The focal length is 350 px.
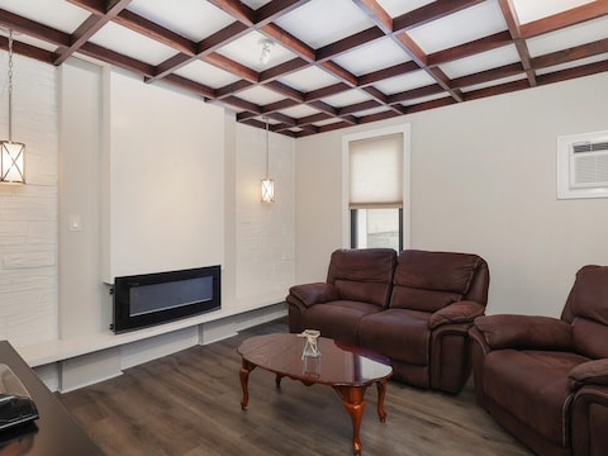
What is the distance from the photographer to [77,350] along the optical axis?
8.92 ft

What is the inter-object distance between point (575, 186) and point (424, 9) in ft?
6.78

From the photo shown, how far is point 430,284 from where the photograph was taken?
11.0 ft

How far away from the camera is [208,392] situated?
2.82 metres

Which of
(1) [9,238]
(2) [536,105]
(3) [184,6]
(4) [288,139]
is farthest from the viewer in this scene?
(4) [288,139]

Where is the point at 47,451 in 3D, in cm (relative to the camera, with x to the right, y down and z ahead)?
(-58, 50, 79)

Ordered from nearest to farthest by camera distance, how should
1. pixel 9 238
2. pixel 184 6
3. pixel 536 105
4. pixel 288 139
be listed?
pixel 184 6, pixel 9 238, pixel 536 105, pixel 288 139

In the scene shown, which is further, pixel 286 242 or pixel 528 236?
pixel 286 242

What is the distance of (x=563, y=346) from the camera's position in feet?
8.03

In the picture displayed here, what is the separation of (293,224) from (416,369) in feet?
9.29

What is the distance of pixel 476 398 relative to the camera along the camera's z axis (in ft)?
8.41

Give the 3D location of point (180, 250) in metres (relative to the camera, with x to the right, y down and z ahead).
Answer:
(-1.24, 0.22, 3.56)

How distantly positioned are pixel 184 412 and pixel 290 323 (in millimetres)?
1439

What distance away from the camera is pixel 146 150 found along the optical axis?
3.27 metres

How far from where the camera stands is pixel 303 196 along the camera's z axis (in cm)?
508

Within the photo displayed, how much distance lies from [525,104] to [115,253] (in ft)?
13.0

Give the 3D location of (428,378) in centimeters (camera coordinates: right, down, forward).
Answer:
(98, 118, 279)

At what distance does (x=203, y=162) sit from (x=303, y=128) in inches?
64.3

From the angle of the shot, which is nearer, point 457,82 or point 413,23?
point 413,23

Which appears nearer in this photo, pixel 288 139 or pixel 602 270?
pixel 602 270

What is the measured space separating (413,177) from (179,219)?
8.48 feet

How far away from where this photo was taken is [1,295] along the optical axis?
2.61 m

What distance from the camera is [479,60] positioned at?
2.96m
